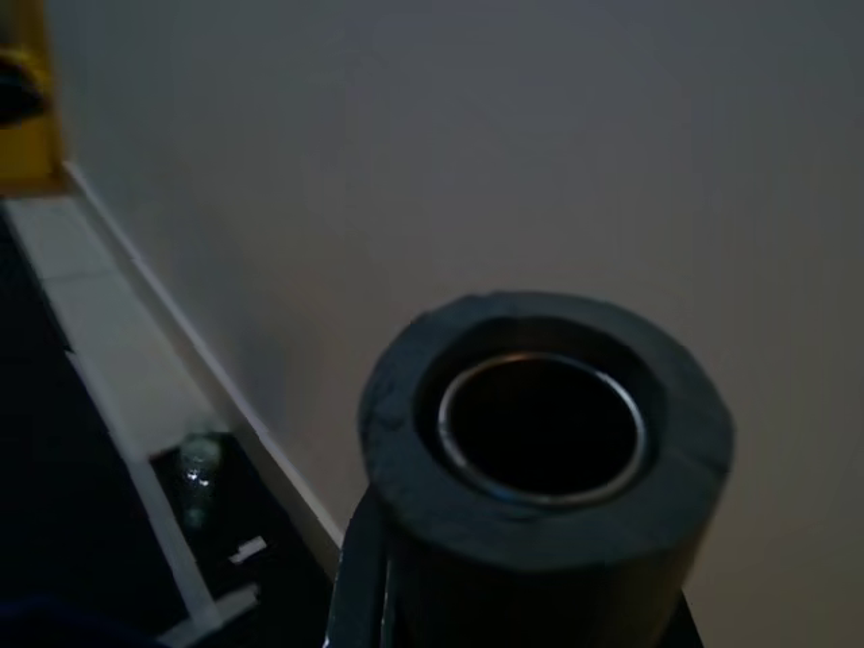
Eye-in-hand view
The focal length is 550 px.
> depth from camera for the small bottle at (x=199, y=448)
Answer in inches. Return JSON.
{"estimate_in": 34}
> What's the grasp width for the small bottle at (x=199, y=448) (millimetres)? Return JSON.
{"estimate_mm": 54}
